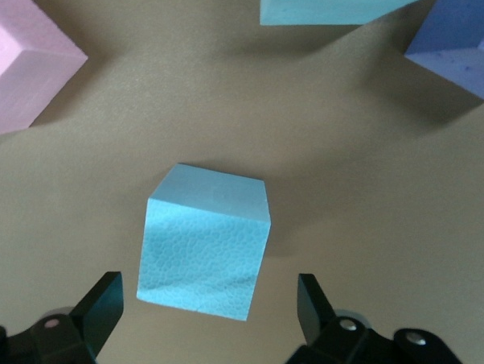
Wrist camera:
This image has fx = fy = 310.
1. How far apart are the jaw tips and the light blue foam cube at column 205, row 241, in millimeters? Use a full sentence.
The distance separating the light blue foam cube at column 205, row 241 from the fingertips is 32 mm.
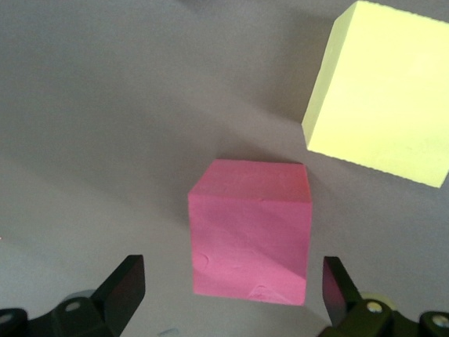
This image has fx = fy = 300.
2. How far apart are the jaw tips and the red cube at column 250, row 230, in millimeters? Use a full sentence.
The distance separating the red cube at column 250, row 230 from the fingertips is 34 mm.
